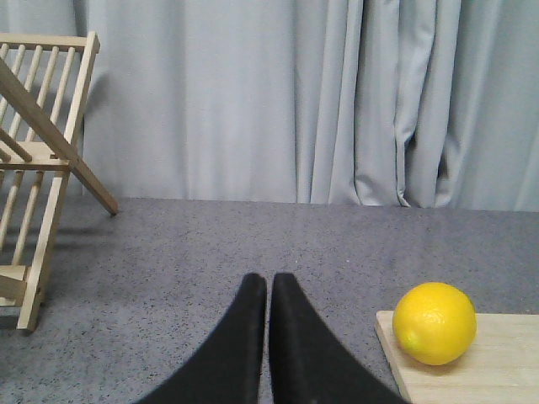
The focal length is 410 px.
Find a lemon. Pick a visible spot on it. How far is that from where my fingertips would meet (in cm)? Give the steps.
Where the fingertips would meet: pixel (268, 303), depth: about 11.6 cm
Lemon: pixel (434, 326), depth: about 35.2 cm
Forward = object depth - fingertip depth = 35.2 - 11.6 = 23.6 cm
Right of the fingertips: about 13.9 cm
Down from the fingertips: about 8.5 cm
Straight-line distance = sqrt(forward^2 + right^2 + down^2) = sqrt(23.6^2 + 13.9^2 + 8.5^2) = 28.7 cm
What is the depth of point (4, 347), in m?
0.397
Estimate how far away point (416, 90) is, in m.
0.663
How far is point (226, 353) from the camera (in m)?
0.074
